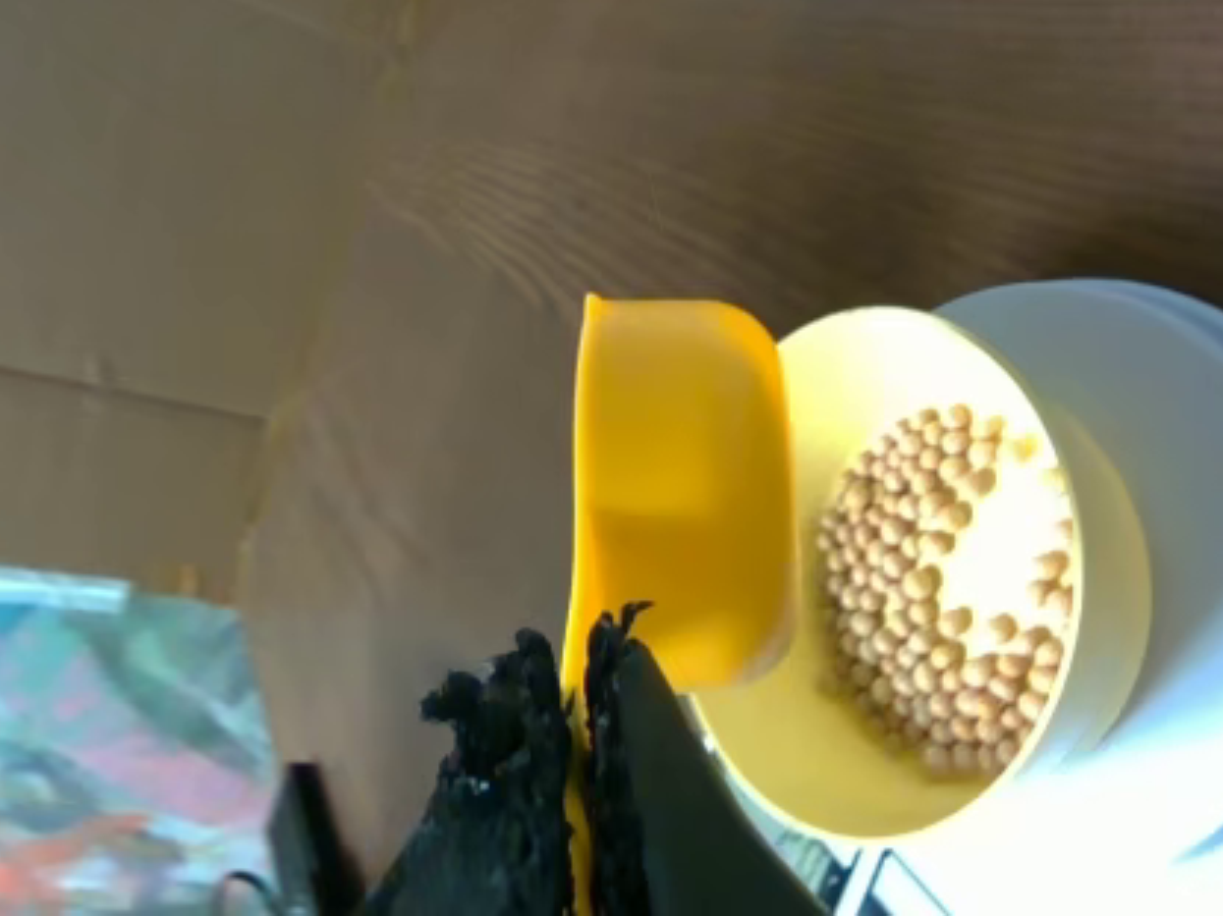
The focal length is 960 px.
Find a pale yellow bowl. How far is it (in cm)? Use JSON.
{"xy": [879, 360], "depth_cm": 24.0}
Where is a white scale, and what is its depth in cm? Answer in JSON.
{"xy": [1186, 823], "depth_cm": 18.8}
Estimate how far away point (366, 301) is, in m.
0.832
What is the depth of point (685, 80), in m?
0.475
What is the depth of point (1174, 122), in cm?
25.8
